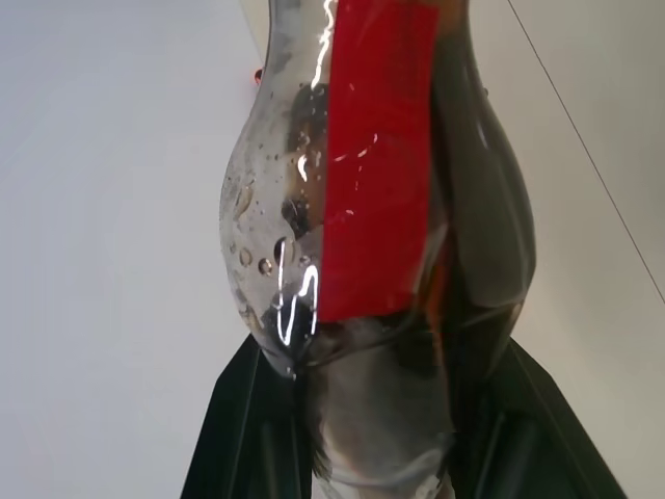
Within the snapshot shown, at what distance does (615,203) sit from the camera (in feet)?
0.756

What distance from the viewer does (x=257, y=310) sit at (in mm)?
64

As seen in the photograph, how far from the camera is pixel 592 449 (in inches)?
2.42

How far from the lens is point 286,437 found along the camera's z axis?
2.51 inches

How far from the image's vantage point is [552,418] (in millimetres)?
63

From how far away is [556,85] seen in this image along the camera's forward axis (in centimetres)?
24.5

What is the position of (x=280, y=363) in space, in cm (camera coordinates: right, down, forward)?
(-0.8, 1.8, 6.4)

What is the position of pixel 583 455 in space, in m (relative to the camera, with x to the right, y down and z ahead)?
(0.037, 0.031, 0.060)

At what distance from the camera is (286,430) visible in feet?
0.209

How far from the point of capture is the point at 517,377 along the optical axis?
0.222 ft

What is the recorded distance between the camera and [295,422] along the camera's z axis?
0.065 meters

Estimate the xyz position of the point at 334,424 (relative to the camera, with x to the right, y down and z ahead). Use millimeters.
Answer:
(0, 28, 65)
